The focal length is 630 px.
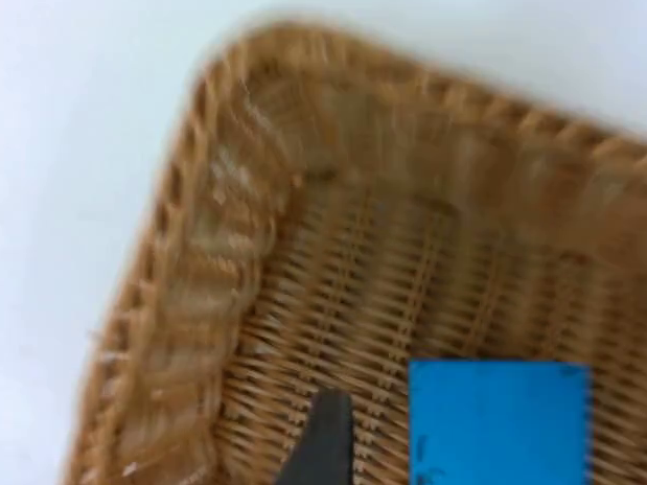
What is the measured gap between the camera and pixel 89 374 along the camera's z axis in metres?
0.219

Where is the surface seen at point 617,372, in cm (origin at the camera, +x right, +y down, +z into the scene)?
(11.2, 5.0, 24.4)

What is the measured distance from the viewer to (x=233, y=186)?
9.22 inches

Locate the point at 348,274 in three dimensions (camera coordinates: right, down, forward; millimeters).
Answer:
(10, 13, 258)

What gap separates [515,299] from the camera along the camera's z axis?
9.89 inches

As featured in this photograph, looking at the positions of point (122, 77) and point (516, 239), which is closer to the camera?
point (516, 239)

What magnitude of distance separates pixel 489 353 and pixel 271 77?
13.3 cm

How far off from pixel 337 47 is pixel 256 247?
0.280 ft

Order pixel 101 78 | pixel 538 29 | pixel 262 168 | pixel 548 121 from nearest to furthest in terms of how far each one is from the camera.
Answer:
pixel 548 121, pixel 262 168, pixel 538 29, pixel 101 78

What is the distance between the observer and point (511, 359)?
0.248 m

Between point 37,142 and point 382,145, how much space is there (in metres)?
0.163

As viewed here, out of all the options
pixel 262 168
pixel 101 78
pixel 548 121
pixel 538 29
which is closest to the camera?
pixel 548 121

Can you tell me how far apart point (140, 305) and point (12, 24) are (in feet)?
0.568

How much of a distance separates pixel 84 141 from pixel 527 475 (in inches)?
9.03

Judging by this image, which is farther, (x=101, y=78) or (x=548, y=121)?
(x=101, y=78)

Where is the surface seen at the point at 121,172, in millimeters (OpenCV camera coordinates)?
(-91, -31, 289)

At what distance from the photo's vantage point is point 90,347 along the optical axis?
0.280 m

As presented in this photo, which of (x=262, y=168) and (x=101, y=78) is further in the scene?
(x=101, y=78)

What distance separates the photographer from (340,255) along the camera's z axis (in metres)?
0.259

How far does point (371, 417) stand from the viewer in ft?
0.819

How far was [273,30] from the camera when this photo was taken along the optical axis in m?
0.215

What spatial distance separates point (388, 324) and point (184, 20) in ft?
0.545

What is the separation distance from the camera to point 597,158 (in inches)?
7.88
